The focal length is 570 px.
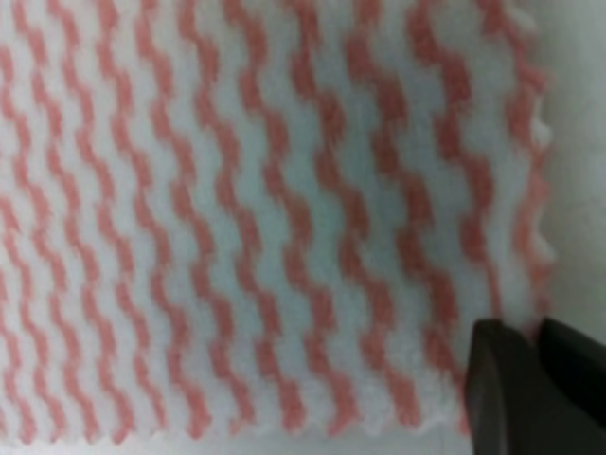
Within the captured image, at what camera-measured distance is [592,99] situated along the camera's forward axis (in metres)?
0.10

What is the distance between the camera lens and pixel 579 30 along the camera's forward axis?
0.329 ft

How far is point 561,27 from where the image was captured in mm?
102

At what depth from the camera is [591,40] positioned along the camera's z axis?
0.10 metres
